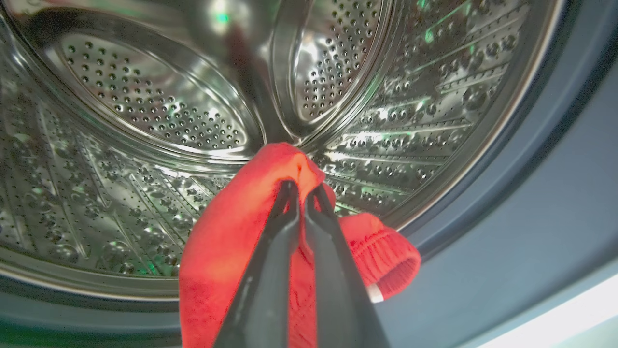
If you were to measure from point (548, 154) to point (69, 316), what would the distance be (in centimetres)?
28.6

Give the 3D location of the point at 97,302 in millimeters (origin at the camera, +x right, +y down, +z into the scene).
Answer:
(-131, 84, 142)

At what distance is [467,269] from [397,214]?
0.250ft

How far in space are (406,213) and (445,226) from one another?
4.1cm

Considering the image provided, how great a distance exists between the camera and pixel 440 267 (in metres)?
0.170

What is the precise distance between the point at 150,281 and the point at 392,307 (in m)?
0.182

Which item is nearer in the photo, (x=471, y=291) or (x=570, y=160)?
(x=570, y=160)

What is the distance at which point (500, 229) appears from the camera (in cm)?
14.8

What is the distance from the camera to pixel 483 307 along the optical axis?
142 millimetres

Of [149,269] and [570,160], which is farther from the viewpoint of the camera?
[149,269]

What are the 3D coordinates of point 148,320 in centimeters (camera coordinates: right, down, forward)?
(-10.8, 10.4, 15.7)

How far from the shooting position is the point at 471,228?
0.537 feet

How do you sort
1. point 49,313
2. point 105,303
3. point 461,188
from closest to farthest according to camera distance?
point 49,313
point 105,303
point 461,188

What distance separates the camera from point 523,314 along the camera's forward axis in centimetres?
12.7

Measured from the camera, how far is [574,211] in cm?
11.5

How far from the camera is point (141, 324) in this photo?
153 millimetres

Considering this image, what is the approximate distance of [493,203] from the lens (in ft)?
0.512
